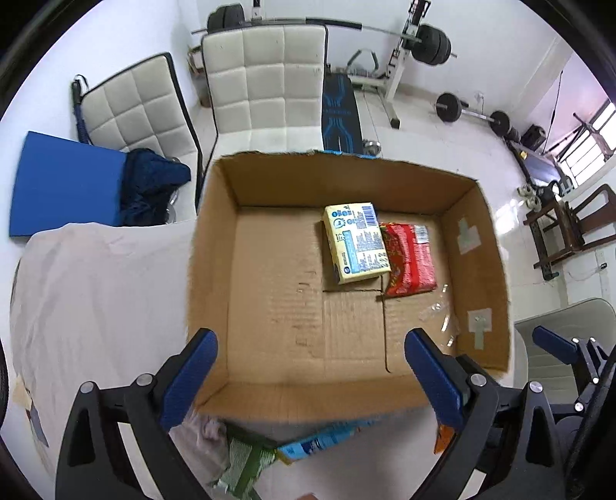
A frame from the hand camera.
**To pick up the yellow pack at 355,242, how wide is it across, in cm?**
6.9 cm

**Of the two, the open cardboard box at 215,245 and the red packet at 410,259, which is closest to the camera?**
the open cardboard box

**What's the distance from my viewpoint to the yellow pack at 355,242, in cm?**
28.1 cm

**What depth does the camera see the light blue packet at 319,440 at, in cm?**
22.3 cm

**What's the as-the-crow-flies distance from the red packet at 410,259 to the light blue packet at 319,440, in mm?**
260 mm

